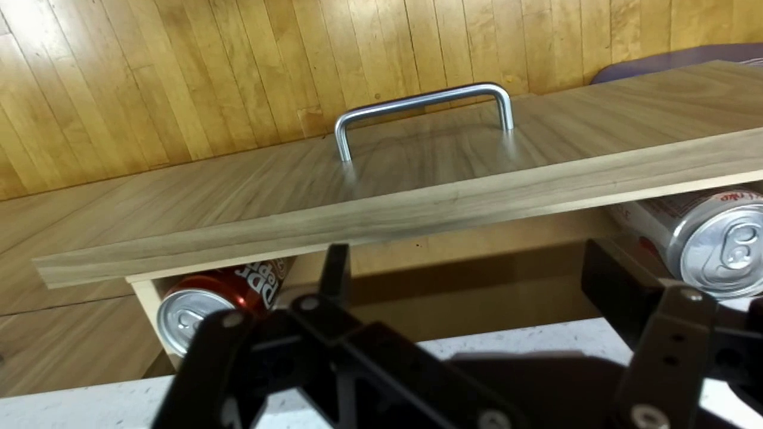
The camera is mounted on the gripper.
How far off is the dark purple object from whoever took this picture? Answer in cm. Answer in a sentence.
The camera is 70.1 centimeters from the dark purple object.
